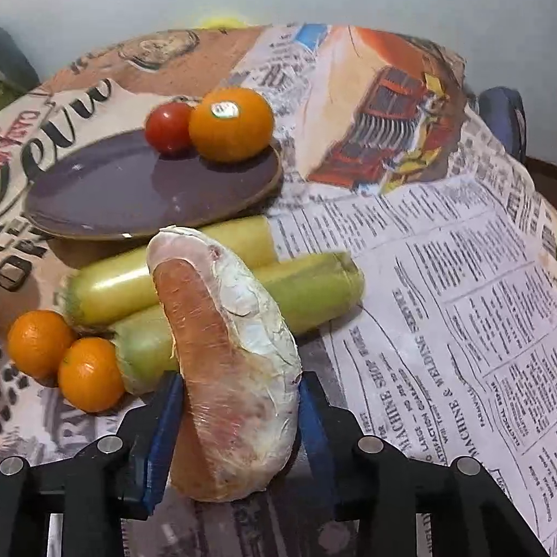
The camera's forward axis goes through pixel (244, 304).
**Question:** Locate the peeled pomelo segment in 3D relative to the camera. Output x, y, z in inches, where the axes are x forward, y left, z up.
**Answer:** (4.2, 0.0, -0.5)

